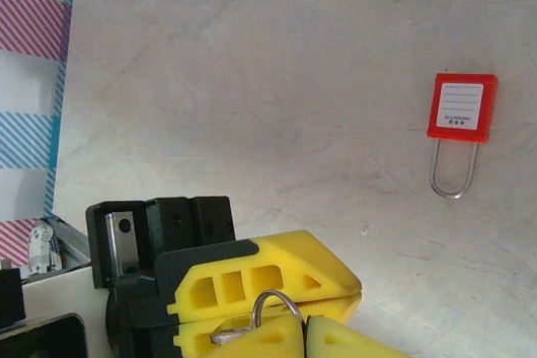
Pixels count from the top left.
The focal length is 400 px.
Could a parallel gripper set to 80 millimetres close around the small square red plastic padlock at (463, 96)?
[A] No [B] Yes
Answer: [B] Yes
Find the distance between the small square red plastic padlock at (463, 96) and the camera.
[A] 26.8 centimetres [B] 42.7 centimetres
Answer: [A] 26.8 centimetres
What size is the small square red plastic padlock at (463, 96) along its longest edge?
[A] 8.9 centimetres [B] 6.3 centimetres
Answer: [A] 8.9 centimetres
